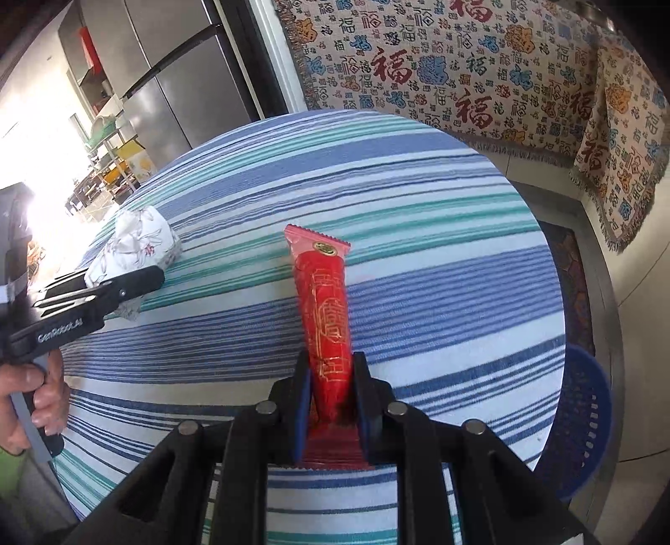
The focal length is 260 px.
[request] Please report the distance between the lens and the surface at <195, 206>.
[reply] Roughly 0.265 meters.
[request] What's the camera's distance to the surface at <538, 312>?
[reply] It's roughly 0.123 meters from the lens.
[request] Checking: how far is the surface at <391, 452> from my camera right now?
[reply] The surface at <391, 452> sits about 0.063 meters away.
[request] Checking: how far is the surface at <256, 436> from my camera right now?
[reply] Its depth is about 0.062 meters.
